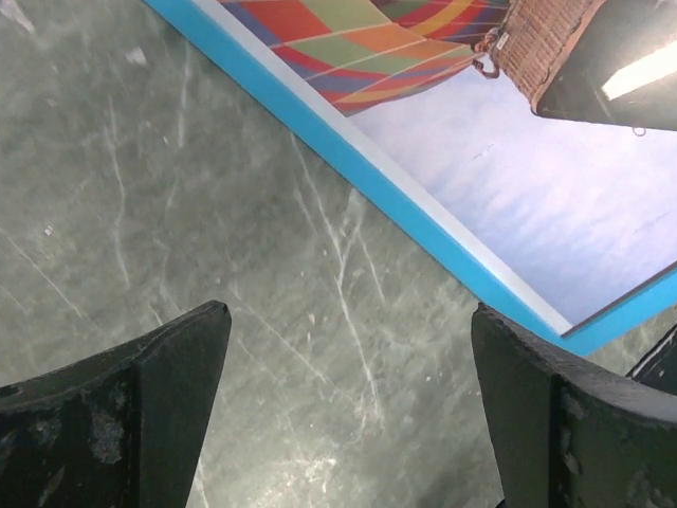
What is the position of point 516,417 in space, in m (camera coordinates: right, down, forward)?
(0.041, 0.038, 0.102)

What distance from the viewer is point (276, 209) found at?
1.109 feet

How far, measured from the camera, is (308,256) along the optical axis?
339 mm

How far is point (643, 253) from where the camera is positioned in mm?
302

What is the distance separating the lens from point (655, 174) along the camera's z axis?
0.278m

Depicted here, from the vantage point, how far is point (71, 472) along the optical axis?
0.239ft

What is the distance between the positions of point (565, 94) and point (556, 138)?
2.7 cm

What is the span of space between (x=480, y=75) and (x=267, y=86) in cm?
14.7

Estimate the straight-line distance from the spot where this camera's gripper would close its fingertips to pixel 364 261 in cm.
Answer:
19.9

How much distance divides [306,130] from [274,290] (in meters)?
0.118

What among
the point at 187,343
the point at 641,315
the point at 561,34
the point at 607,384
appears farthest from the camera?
the point at 641,315

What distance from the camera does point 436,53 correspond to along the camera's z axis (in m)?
0.285

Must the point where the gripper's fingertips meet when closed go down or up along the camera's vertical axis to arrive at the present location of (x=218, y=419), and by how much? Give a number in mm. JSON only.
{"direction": "down", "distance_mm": 96}

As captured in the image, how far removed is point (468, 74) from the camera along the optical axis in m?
0.285

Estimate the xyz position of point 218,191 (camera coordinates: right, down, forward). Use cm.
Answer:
(-8.5, -4.5, 33.2)

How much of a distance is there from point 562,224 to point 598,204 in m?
0.026

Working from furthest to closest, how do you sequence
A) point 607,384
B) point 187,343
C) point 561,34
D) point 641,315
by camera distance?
point 641,315
point 561,34
point 187,343
point 607,384

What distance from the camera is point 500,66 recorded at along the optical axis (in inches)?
10.93

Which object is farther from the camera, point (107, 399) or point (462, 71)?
point (462, 71)

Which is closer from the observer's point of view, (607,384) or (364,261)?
(607,384)

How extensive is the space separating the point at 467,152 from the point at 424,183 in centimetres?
3.6

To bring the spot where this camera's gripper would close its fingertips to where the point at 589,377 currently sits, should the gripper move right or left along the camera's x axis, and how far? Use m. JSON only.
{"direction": "right", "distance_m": 0.044}

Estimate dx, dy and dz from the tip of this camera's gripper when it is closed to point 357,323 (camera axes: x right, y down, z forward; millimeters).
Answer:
(11, 33, 193)

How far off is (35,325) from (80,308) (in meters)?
0.028

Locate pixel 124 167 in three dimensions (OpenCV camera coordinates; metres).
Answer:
(-0.146, -0.059, 0.321)

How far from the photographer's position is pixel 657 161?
0.275 metres

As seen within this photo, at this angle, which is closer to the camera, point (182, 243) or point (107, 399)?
point (107, 399)
